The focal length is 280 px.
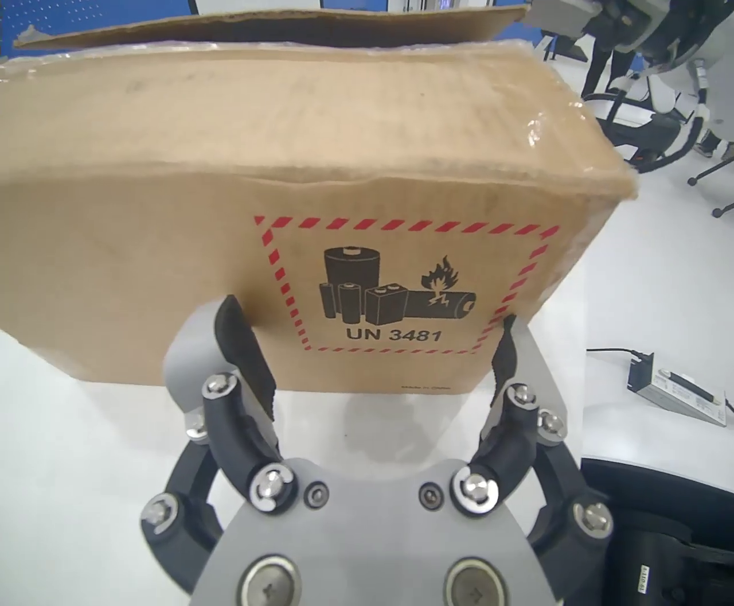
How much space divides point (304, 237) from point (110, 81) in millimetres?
99

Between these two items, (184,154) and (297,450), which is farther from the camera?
(297,450)

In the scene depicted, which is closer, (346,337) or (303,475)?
(303,475)

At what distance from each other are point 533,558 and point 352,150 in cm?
9.9

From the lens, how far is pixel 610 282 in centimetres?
120.8

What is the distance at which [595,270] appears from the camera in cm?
126.3

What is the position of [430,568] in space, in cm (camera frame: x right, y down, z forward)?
(1.0, 4.8, 4.7)

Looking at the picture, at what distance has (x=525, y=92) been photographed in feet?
0.30

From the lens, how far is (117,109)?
0.08 meters

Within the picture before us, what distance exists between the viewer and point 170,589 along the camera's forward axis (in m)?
0.13

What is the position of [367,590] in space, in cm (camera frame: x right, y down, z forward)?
(-0.1, 5.0, 4.5)

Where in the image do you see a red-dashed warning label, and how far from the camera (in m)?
(401, 286), 0.104 m

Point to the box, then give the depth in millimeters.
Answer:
(286, 143), 74 millimeters

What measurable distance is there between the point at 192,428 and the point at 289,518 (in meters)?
0.05

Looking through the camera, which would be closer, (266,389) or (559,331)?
(266,389)

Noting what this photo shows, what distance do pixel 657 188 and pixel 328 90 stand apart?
2.63 metres

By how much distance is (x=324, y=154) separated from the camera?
0.235ft

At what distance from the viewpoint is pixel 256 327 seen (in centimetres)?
12.8

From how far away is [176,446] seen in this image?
0.17 m
